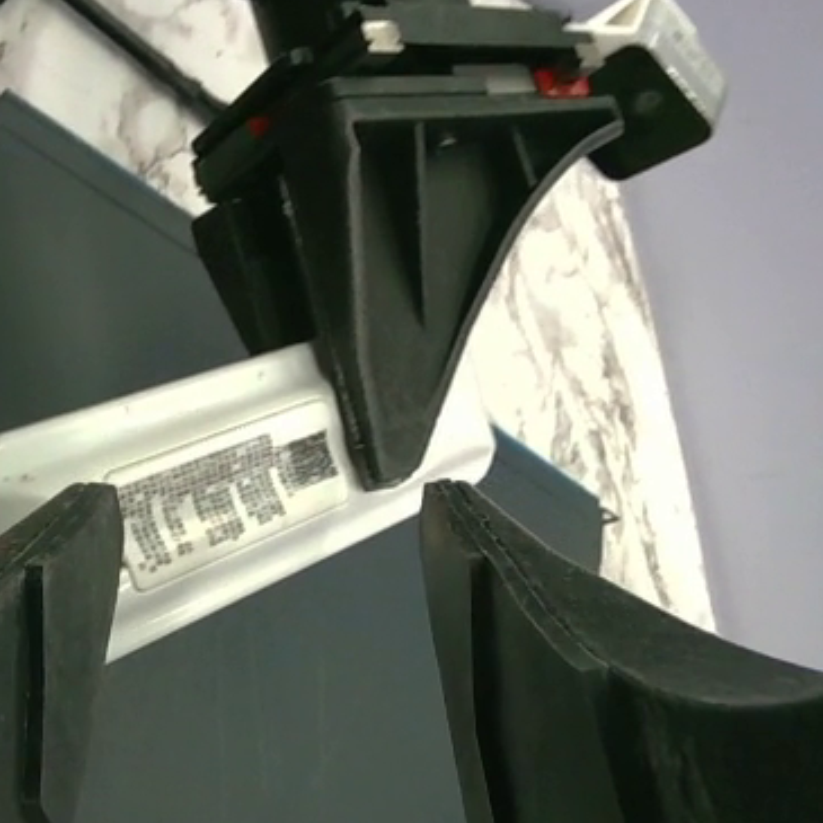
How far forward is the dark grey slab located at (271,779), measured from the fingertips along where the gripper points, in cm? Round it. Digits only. 3
